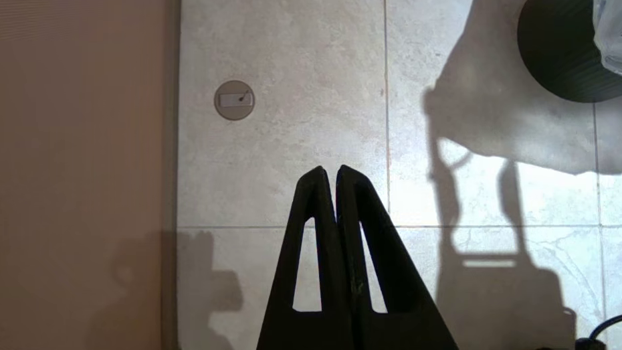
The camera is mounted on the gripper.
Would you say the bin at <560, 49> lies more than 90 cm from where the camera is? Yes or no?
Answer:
No
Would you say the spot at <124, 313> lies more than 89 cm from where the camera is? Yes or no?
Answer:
No
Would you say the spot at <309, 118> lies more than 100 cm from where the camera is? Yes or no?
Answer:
No
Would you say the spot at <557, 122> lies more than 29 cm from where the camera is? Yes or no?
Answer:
Yes
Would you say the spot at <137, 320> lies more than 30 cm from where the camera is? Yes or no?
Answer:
Yes
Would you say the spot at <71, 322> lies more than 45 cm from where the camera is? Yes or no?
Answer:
No
